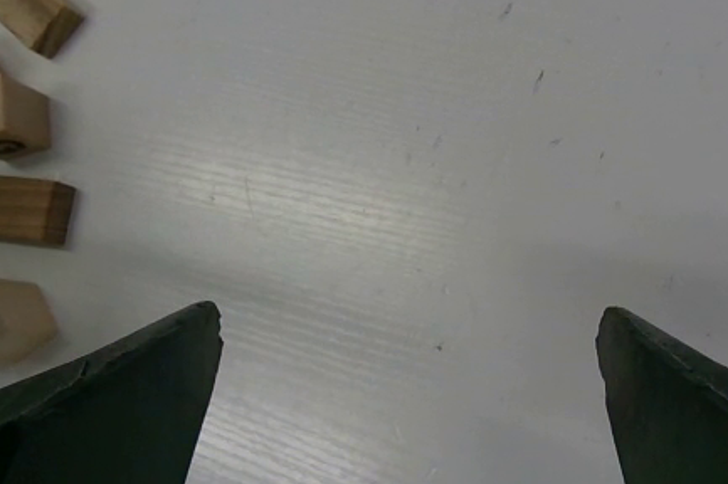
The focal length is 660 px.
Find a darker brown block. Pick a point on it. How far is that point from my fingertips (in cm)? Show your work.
Where the fingertips would meet: pixel (406, 320), depth ≈ 14.9 cm
Darker brown block: pixel (7, 209), depth ≈ 31.6 cm
Forward = object depth - fingertip depth = 31.6 - 14.9 = 16.7 cm
Right of the fingertips ≈ -19.9 cm
Down from the fingertips ≈ -3.2 cm
Total distance = sqrt(forward^2 + right^2 + down^2) = sqrt(16.7^2 + (-19.9)^2 + (-3.2)^2) = 26.2 cm
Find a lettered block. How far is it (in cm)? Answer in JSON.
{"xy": [0, 116], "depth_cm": 30.8}
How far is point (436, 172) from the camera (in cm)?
28.8
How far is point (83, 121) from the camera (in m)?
0.332
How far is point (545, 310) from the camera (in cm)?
26.8
